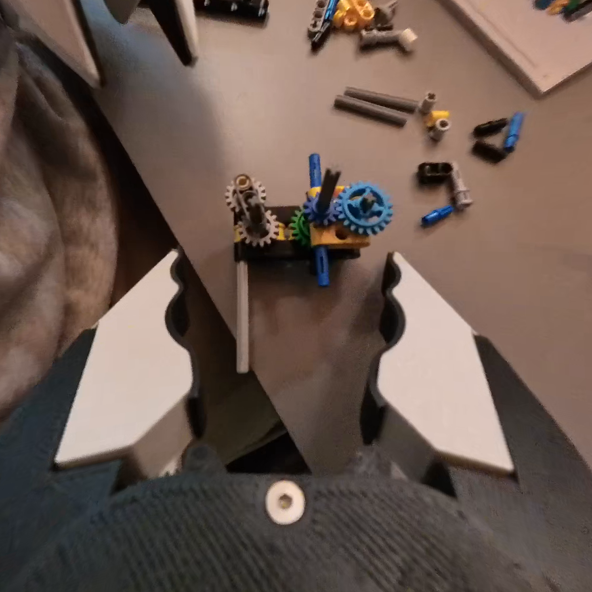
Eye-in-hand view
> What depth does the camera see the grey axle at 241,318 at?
13.6 cm
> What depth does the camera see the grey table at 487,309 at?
15.3 cm
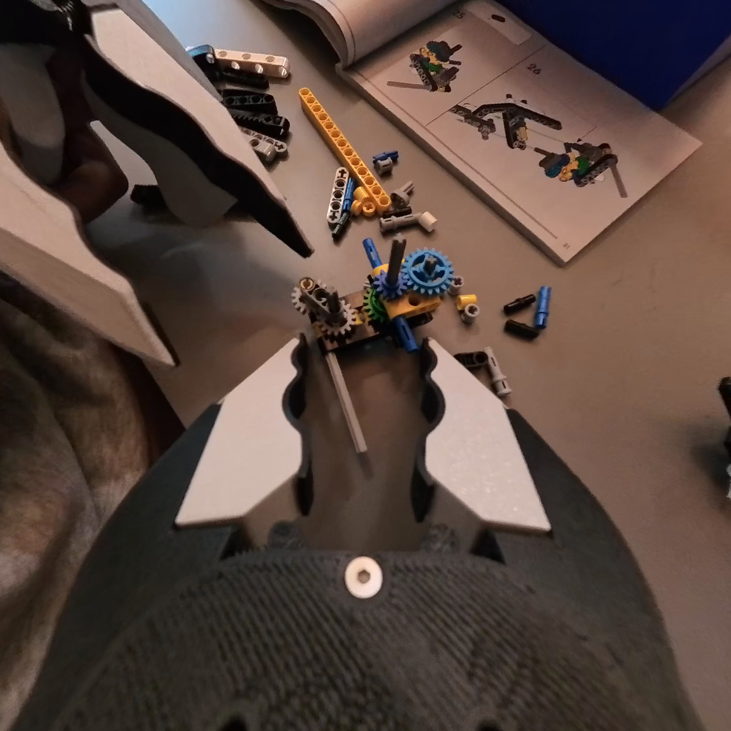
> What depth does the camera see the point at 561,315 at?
16.1 cm
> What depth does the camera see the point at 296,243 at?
14.0 cm
